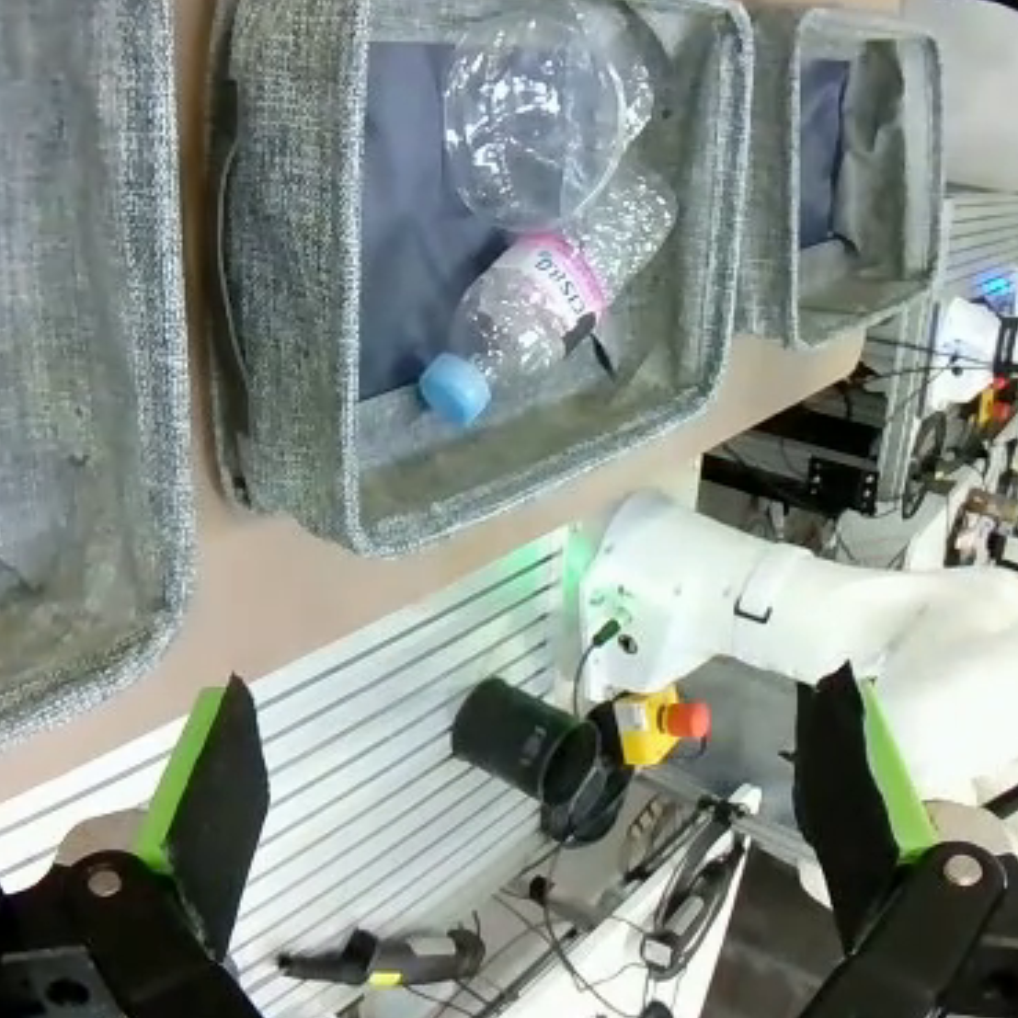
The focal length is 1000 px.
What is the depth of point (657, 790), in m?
1.138
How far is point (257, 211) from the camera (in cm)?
32.8
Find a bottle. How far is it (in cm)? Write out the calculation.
Location: (533, 304)
Edges: (505, 253), (587, 335)
Apparent size = sqrt((587 - 505)^2 + (335 - 253)^2) = 116 px
Physical size ≈ 5.4 cm
Distance from the camera = focal length * physical size / apparent size = 1000 * 5.4 / 116 = 46.6 cm
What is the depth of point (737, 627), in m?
0.847
